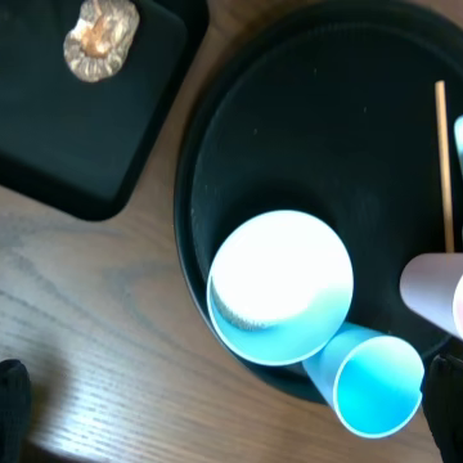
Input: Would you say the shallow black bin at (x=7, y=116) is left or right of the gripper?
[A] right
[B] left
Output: [B] left
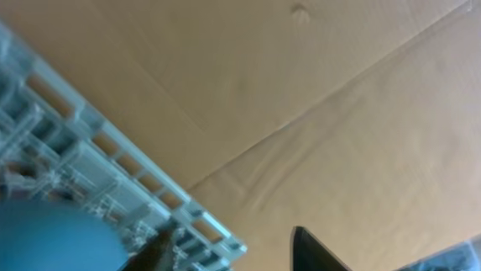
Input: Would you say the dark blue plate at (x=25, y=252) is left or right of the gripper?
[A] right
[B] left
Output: [B] left
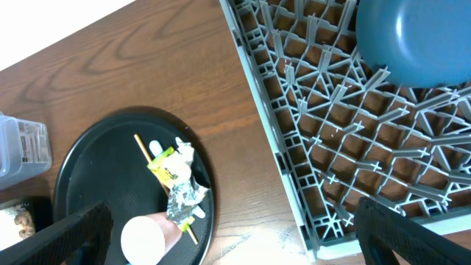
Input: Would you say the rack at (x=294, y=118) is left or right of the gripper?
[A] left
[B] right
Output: [B] right
